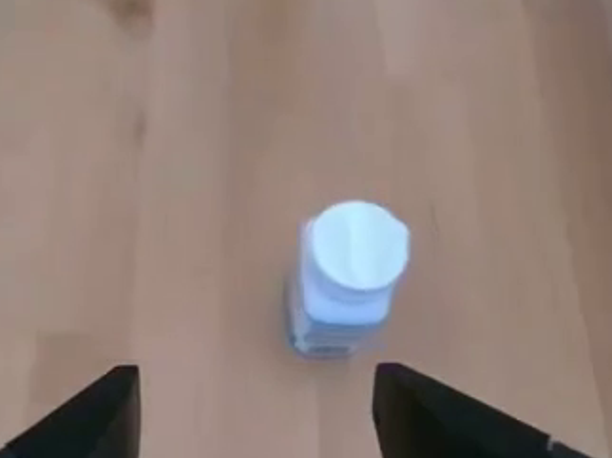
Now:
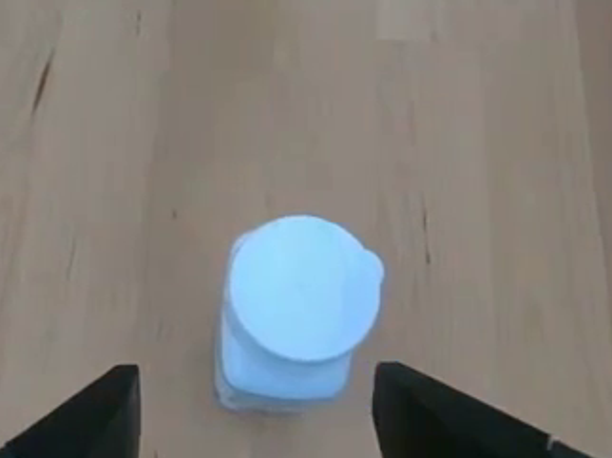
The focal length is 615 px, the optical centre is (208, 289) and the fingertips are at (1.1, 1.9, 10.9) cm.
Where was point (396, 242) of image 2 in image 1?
[412, 222]
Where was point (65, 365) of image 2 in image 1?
[178, 330]
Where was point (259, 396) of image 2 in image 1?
[328, 332]
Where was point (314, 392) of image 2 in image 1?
[369, 320]
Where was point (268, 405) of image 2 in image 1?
[334, 342]
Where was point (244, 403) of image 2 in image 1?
[315, 343]
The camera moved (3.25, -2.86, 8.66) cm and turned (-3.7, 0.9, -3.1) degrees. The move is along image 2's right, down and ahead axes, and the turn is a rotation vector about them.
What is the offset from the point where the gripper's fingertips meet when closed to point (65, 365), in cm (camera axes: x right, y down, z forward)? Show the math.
Match in image 1: (178, 330)
Lens distortion: small
Without the rotation = (178, 330) rotated by (3.7, -0.9, 3.1) degrees = (167, 288)
Disparity in x = 167 − 65 = 102 px
Pixels from centre = 167 − 208 = -41 px
Depth = (focal length × move right − pixels from centre × move ahead) ÷ disparity = (615 × 3.25 − (-41) × 8.66) ÷ 102 = (1998.75 − (-355.06)) ÷ 102 = 2353.81 ÷ 102 = 23.1 cm
Right of the camera = (x − centre x) × depth ÷ focal length = (65 − 208) × 23.1 ÷ 615 = -5.4 cm
Down from the camera = (y − centre y) × depth ÷ focal length = (365 − 289) × 23.1 ÷ 615 = 2.9 cm
Offset = (right, down, depth) − fingertips = (-5.4, 2.9, 23.1) − (1.1, 1.9, 10.9) = (-6.5, 1.0, 12.2) cm
Between the fingers? no
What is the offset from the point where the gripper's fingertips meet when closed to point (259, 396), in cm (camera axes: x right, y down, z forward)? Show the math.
Match in image 1: (328, 332)
Lens distortion: small
Without the rotation = (328, 332) rotated by (3.7, -0.9, 3.1) degrees = (316, 298)
Disparity in y = 298 − 396 = -98 px
Pixels from centre = 298 − 289 = 9 px
Depth = (focal length × move down − pixels from centre × move ahead) ÷ disparity = (615 × (-2.86) − 9 × 8.66) ÷ (-98) = (-1758.9 − 77.94) ÷ (-98) = -1836.84 ÷ (-98) = 18.7 cm
Right of the camera = (x − centre x) × depth ÷ focal length = (259 − 208) × 18.7 ÷ 615 = 1.6 cm
Down from the camera = (y − centre y) × depth ÷ focal length = (396 − 289) × 18.7 ÷ 615 = 3.3 cm
Offset = (right, down, depth) − fingertips = (1.6, 3.3, 18.7) − (1.1, 1.9, 10.9) = (0.5, 1.4, 7.8) cm
Between the fingers? no
